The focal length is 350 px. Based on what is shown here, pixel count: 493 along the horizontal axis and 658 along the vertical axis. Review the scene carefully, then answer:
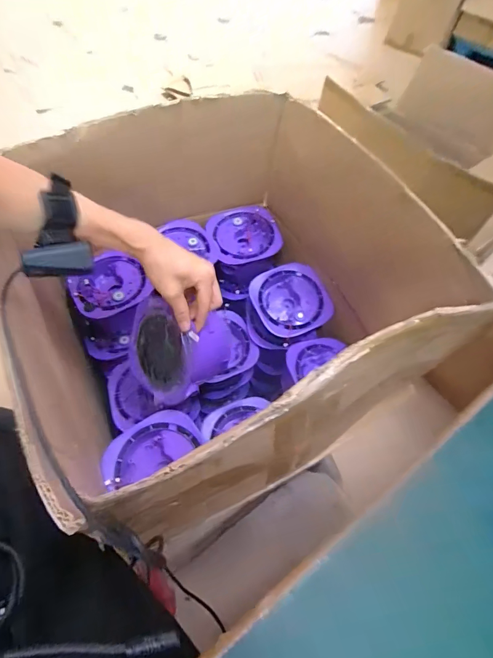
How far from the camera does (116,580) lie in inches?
12.04

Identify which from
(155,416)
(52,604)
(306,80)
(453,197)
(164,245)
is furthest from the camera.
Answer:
(306,80)

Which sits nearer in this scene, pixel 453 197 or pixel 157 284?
pixel 157 284

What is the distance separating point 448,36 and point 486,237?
6.306 feet

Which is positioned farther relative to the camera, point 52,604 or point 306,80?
point 306,80

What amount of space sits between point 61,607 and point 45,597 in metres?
0.016

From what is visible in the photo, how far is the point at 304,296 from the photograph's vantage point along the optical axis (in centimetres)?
69.3

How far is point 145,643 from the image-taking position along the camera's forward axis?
8.86 inches

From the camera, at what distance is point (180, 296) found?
0.430m

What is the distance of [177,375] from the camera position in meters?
0.486

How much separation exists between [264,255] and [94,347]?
1.197 feet

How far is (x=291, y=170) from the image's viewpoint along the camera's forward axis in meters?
0.632

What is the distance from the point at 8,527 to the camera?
0.964 ft

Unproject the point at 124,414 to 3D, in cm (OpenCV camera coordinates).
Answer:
(-21.7, 14.9, 61.2)

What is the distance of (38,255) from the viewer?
34.3 cm

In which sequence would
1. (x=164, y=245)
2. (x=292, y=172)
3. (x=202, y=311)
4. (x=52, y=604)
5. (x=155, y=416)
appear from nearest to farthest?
(x=52, y=604)
(x=164, y=245)
(x=202, y=311)
(x=155, y=416)
(x=292, y=172)

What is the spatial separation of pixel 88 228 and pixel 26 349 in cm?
15.5

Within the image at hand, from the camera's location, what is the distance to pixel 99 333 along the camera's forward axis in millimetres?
659

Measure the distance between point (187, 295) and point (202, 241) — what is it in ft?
0.790

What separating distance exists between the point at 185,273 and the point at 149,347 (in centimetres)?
14.6

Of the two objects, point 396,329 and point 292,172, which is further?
point 292,172

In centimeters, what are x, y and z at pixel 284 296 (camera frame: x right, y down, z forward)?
(7.3, -6.5, 70.3)

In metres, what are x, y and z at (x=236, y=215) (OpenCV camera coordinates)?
(-0.022, -0.233, 0.722)
